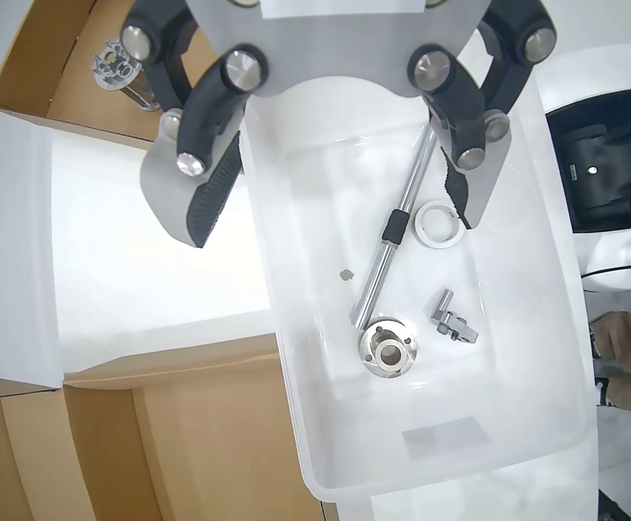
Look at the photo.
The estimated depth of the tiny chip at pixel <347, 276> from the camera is 258 mm.
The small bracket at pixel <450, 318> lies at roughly 233 mm from the camera.
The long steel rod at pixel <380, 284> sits 251 mm from the camera.
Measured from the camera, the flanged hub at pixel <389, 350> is 241 mm away.
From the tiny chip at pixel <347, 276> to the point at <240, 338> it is 130 mm.
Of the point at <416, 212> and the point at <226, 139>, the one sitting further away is the point at <416, 212>.
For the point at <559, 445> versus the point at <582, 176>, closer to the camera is the point at <559, 445>.
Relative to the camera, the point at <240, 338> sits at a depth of 266 mm.
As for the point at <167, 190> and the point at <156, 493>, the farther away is the point at <156, 493>.
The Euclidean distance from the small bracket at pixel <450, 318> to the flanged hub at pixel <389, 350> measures 66 mm.
